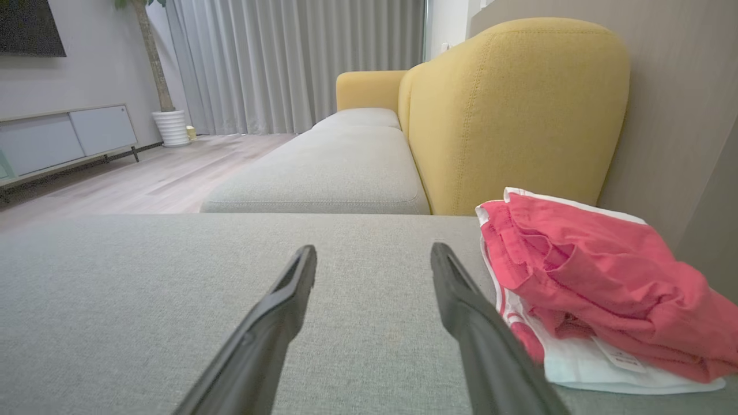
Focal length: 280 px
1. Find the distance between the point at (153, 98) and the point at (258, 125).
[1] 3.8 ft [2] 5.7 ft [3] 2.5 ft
[1] 3.8 ft
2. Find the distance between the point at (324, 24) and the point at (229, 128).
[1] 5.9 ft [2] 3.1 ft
[1] 5.9 ft
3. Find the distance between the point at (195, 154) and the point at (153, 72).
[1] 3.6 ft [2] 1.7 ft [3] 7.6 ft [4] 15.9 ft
[1] 3.6 ft
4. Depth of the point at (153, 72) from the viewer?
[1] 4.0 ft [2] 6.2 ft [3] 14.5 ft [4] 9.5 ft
[4] 9.5 ft
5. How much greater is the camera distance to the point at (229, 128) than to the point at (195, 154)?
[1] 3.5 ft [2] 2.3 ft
[1] 3.5 ft
